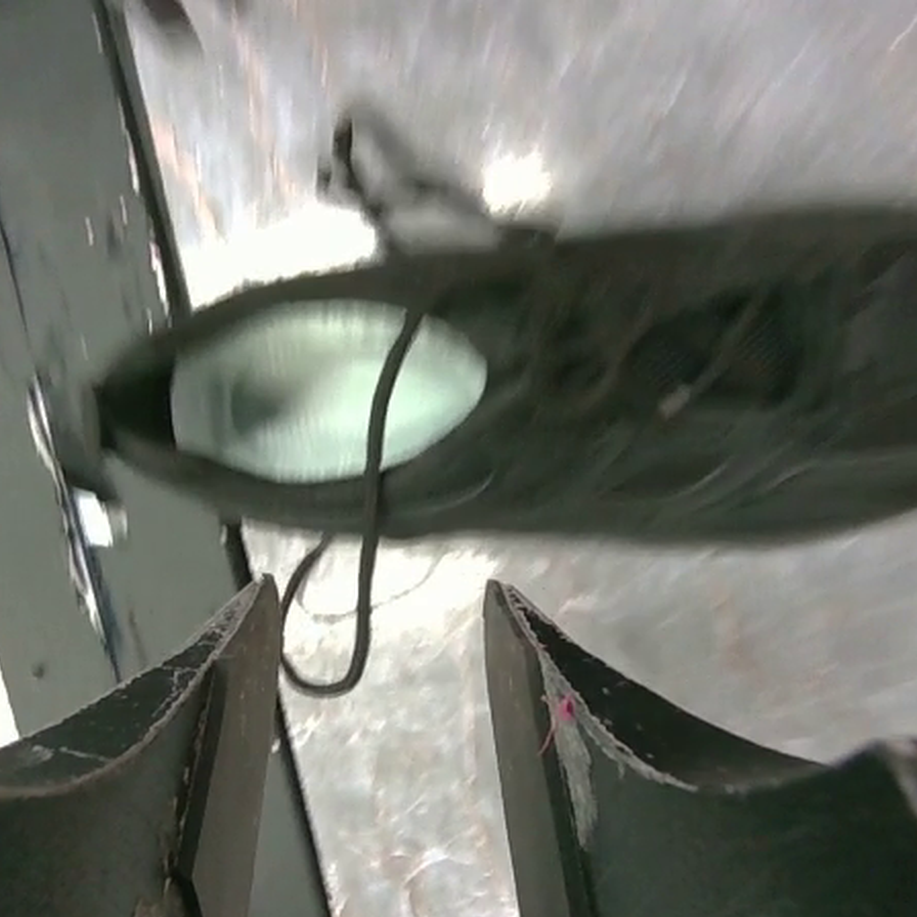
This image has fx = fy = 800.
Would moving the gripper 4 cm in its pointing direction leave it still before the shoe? Yes
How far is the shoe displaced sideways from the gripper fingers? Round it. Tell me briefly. Approximately 10 cm to the right.
